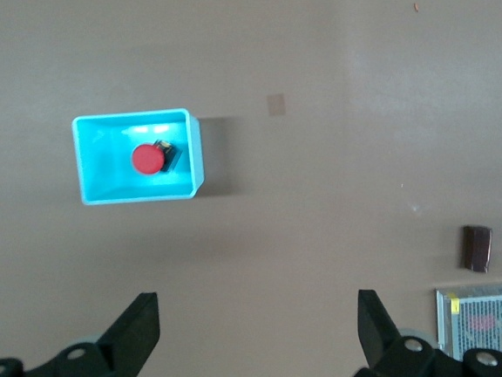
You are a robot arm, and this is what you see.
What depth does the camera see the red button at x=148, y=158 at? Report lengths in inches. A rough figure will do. 16
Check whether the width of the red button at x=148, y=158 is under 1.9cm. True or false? false
